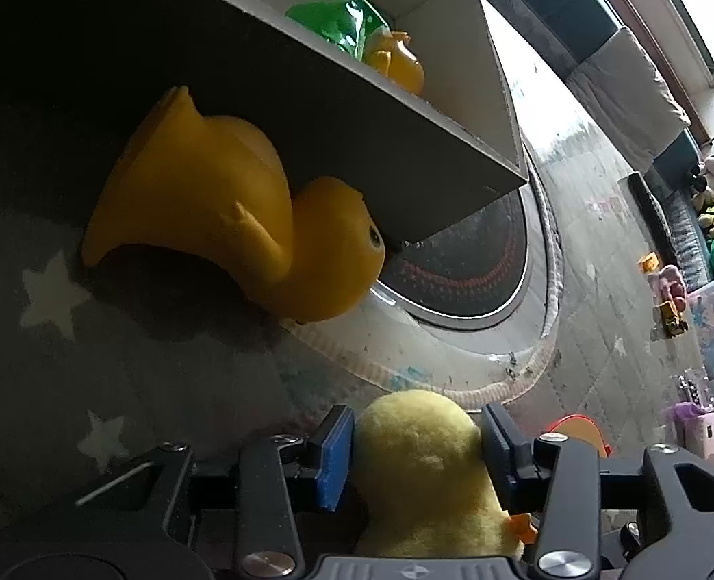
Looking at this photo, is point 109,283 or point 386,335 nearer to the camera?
point 109,283

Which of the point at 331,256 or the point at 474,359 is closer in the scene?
the point at 331,256

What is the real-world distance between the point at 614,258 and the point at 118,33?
48.4 cm

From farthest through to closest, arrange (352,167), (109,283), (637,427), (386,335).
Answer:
1. (637,427)
2. (386,335)
3. (352,167)
4. (109,283)

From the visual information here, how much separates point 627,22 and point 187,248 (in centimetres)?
245.5

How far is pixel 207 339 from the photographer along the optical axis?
0.530ft

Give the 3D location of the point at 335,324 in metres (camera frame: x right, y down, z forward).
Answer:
(-0.008, 0.014, 0.202)

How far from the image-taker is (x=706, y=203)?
2073mm

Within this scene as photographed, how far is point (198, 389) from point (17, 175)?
0.299 feet

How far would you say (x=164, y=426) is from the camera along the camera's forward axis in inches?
5.55

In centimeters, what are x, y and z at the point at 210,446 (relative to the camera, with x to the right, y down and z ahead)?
(-4.6, 4.8, 14.8)

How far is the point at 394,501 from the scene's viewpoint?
0.436 feet

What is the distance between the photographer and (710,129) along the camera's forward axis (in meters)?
2.274

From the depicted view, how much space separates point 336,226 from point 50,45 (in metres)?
0.111

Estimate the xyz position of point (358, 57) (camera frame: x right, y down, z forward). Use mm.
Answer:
(-1, -99, 201)

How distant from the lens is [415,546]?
5.00 inches

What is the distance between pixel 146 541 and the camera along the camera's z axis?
0.213 feet

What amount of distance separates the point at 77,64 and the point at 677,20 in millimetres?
3027

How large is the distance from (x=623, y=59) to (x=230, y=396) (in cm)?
211.4

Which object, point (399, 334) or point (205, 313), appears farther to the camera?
point (399, 334)

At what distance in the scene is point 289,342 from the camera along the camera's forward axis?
0.183m

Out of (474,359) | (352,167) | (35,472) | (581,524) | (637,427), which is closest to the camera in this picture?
(581,524)

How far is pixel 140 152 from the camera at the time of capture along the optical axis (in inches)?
4.61
